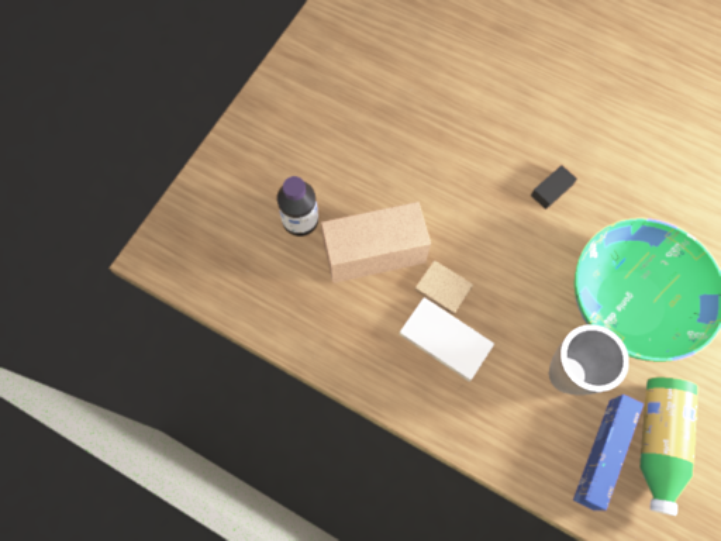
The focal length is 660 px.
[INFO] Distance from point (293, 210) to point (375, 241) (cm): 11.9
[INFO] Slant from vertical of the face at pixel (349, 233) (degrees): 90
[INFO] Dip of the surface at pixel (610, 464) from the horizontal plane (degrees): 0
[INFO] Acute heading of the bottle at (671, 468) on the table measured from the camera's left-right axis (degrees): 77
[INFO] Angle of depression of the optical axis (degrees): 70
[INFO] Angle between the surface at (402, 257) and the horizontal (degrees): 89
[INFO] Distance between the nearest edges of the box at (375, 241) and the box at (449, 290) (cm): 0.9
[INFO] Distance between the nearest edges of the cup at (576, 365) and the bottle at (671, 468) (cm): 6.5
